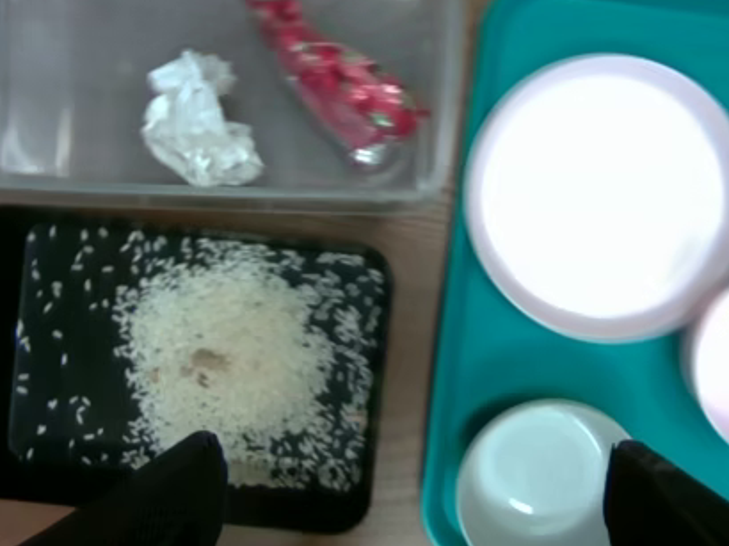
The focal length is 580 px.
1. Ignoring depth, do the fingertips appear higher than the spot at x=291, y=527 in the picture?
yes
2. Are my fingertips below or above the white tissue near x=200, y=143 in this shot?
below
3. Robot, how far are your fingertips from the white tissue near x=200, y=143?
12.3 inches
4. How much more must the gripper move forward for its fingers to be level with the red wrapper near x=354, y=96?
11.1 inches
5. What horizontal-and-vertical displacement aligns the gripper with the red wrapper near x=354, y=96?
1.5 inches to the left / 0.3 inches up
